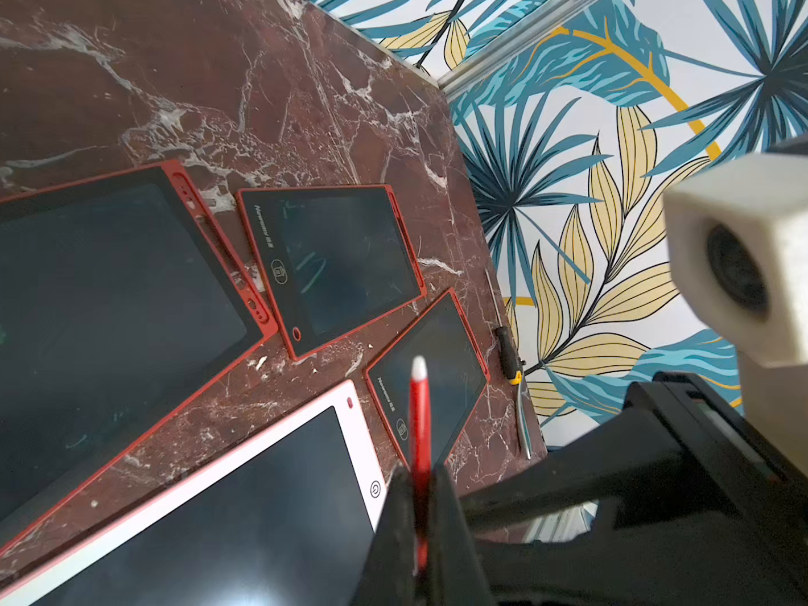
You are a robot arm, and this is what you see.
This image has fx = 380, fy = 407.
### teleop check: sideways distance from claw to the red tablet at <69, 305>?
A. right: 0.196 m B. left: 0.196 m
B

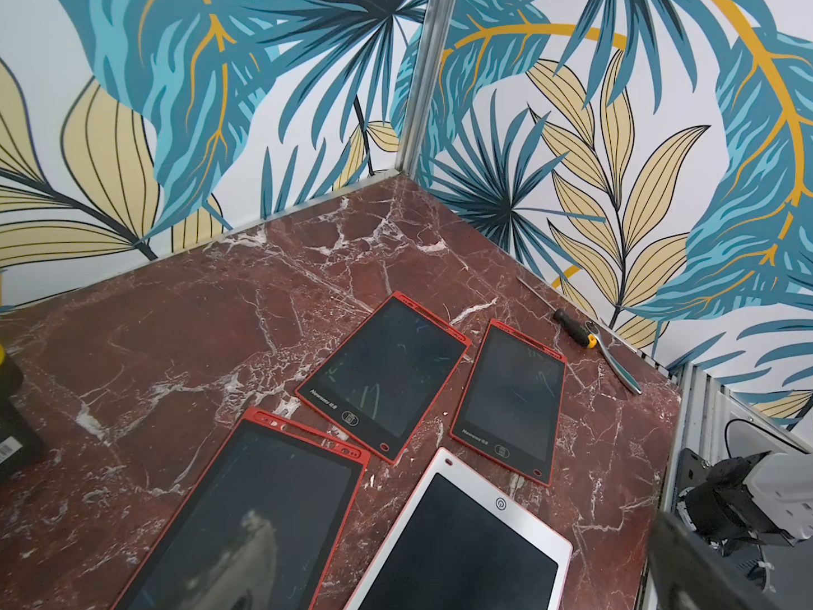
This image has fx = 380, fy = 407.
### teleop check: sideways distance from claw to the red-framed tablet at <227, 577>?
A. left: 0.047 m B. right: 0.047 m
A

